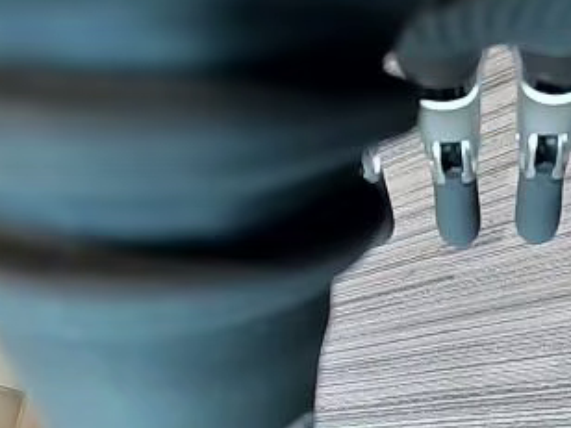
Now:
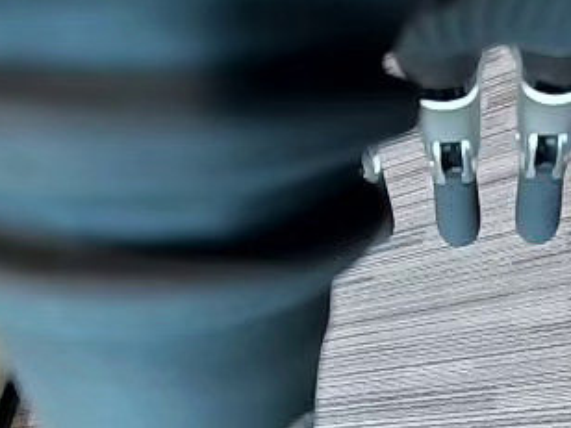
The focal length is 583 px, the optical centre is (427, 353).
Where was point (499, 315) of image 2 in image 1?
out of view
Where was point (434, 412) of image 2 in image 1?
[517, 409]
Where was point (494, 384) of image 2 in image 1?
out of view
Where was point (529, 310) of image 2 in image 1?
out of view
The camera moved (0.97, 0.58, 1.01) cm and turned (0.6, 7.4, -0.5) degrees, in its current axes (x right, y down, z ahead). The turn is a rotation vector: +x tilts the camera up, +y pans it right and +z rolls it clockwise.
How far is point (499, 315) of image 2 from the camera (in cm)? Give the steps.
Match in image 1: out of view, so can't triangulate
Depth ≈ 77.2 cm
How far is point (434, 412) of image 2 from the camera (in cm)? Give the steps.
Match in image 1: (517, 409)
Lens distortion: small
With the camera's turn undone = (517, 409) rotated by (-0.6, -7.4, 0.5) degrees = (441, 415)
Shift in x = 441 − 434 = 7 px, too small to triangulate
Depth ≈ 77.3 cm
